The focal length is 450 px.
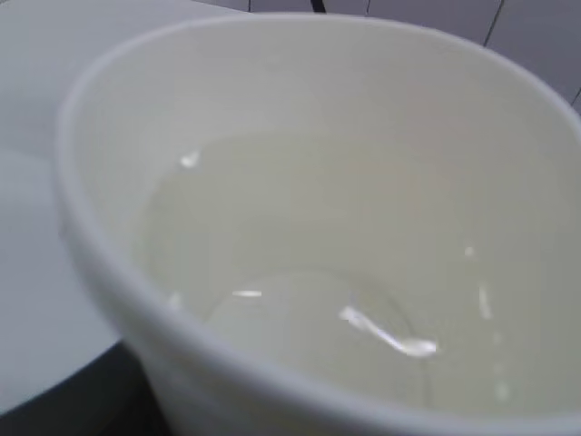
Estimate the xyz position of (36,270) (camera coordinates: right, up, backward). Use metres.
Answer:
(-0.156, -0.041, -0.277)

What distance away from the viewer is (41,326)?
0.25 metres

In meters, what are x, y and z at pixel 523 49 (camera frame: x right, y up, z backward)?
(0.373, 0.246, -0.722)

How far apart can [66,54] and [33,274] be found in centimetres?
31.9

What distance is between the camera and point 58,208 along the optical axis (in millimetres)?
315

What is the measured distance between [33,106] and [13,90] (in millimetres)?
40

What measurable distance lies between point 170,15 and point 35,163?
1.156 feet

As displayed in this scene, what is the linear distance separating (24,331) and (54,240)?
69 millimetres

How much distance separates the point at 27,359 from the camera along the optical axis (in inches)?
9.22

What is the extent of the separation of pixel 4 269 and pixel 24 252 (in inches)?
0.59

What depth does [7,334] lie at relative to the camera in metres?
0.24

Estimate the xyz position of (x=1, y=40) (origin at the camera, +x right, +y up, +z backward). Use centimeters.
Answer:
(-32.7, 18.4, -50.9)

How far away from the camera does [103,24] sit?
0.58 m

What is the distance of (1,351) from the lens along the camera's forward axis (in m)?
0.23

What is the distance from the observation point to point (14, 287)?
26.6 cm

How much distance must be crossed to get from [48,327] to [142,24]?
0.46 m

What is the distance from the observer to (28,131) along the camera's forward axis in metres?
0.39

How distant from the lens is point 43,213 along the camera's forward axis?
31.3 cm
